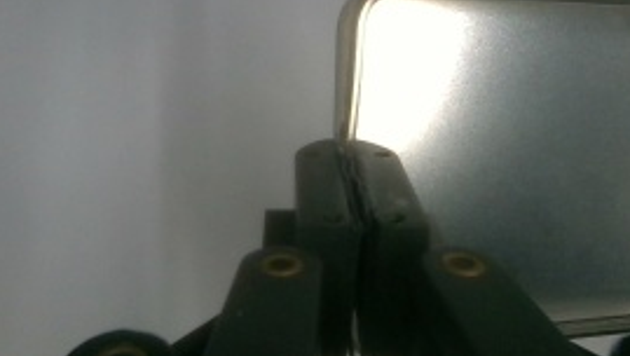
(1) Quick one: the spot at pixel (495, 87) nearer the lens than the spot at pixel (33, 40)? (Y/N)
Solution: Y.
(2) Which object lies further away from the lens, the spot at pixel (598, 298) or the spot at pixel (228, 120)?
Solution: spot at pixel (228, 120)
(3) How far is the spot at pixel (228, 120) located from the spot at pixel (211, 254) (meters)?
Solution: 0.05
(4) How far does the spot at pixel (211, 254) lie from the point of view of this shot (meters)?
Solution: 0.17
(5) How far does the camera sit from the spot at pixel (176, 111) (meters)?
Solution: 0.19
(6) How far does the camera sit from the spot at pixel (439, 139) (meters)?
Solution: 0.10
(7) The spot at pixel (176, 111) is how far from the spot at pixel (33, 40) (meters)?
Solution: 0.06
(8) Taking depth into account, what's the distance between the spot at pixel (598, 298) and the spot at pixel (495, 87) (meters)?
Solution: 0.06
